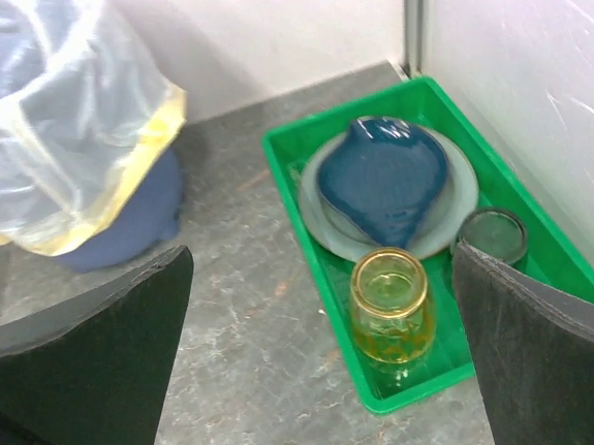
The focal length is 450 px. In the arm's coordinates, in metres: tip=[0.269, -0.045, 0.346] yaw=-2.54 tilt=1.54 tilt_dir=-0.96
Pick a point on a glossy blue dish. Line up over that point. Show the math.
Glossy blue dish: pixel (383, 171)
Going straight down, the gripper lands at: (381, 439)
Gap right in the image ≈ 0.026 m
Gap up in the image ≈ 0.293 m
Image right, in the arm's axes = (cos(yaw), sin(yaw)) = (cos(-2.54), sin(-2.54)) = (-0.824, -0.566)
Image up, in the arm's axes = (-sin(yaw), cos(yaw)) = (0.566, -0.824)
Move = gap right · image right + gap up · image up = 0.026 · (-0.824, -0.566) + 0.293 · (0.566, -0.824) = (0.144, -0.256) m
New position = tip + move = (0.269, -0.045) + (0.144, -0.256) = (0.413, -0.301) m
Length of the move = √(0.144² + (-0.256)²) = 0.294 m
Lined up already (within 0.02 m)? 0.294 ≥ 0.02, so no
